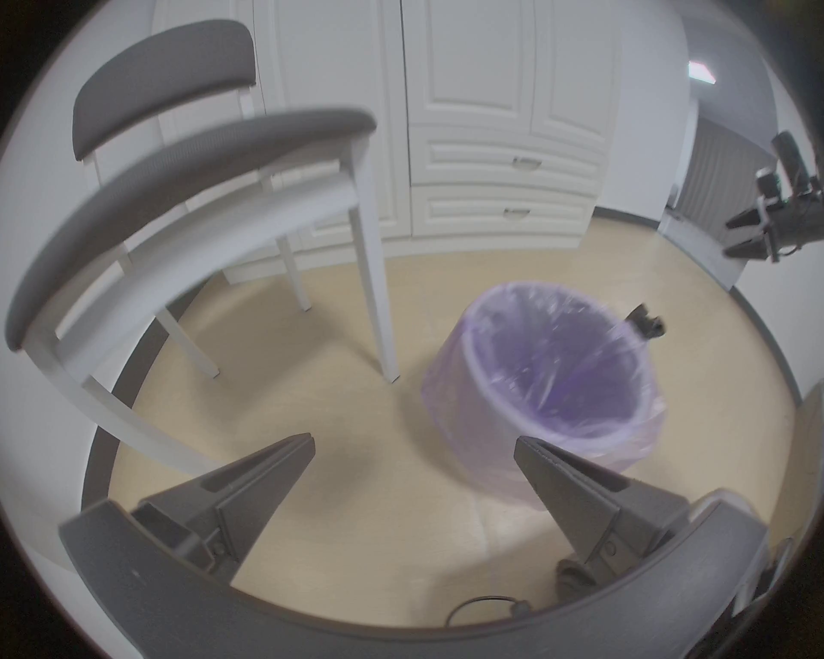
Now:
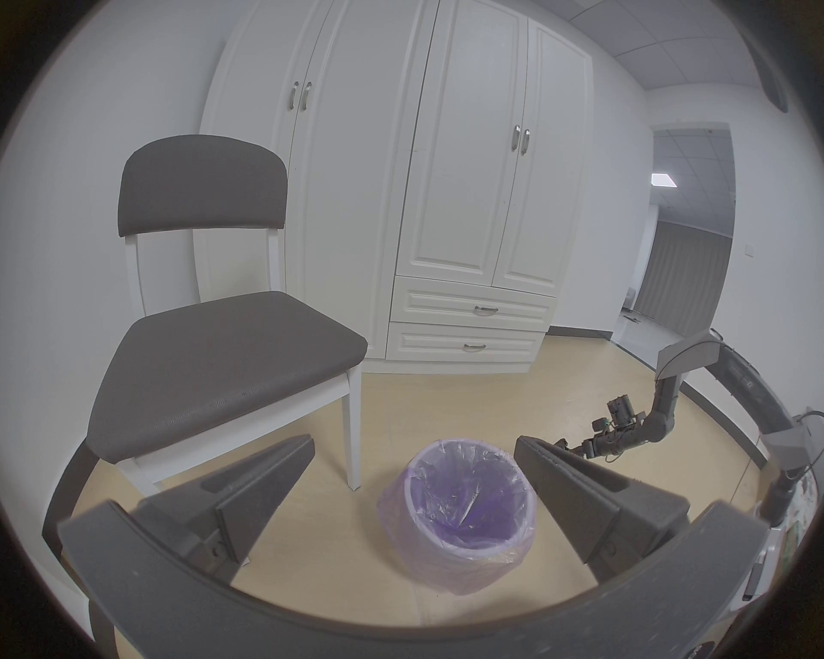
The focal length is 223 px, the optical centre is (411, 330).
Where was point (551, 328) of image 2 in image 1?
[597, 209]
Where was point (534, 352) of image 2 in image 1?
[584, 223]
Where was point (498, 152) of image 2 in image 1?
out of view
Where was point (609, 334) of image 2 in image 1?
[656, 223]
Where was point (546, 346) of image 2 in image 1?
[593, 228]
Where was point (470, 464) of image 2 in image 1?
[550, 316]
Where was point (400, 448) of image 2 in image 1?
[442, 328]
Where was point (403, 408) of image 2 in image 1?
[440, 285]
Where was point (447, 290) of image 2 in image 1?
[476, 138]
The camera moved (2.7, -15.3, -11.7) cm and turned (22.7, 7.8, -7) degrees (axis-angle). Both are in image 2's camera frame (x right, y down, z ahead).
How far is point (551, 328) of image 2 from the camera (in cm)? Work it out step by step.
In image 1: (597, 209)
Lens distortion: too large to triangulate
Depth: about 174.7 cm
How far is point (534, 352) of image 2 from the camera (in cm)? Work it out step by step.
In image 1: (584, 223)
Lens distortion: too large to triangulate
Depth: about 107.9 cm
